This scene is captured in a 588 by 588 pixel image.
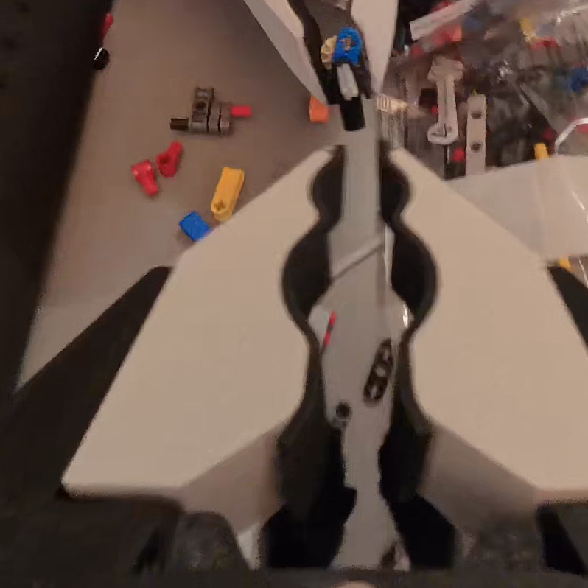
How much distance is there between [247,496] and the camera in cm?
7.3

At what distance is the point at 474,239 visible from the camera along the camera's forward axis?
0.097 metres

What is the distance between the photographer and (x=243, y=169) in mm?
257

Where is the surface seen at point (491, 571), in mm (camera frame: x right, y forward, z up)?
(18, 56, -24)

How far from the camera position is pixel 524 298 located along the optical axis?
0.086 metres

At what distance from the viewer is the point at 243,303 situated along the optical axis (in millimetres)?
90

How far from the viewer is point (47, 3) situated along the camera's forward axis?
26.5 centimetres

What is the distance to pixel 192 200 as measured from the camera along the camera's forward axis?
25.5cm

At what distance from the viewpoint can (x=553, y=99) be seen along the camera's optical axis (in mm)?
229

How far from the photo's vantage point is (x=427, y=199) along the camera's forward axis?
0.107 meters
